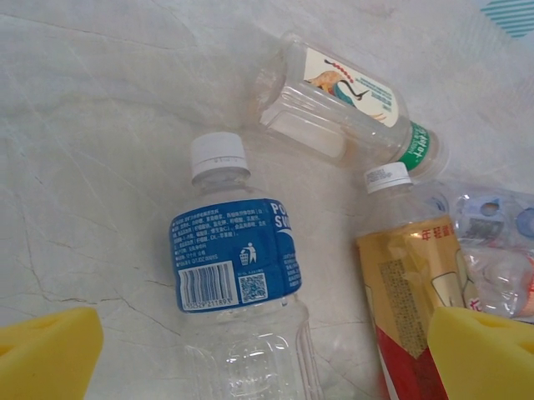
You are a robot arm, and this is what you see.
Which is closest to the gripper fingers — the gold-label bottle near (417, 292) or the blue-label bottle near (234, 267)?
Answer:
the blue-label bottle
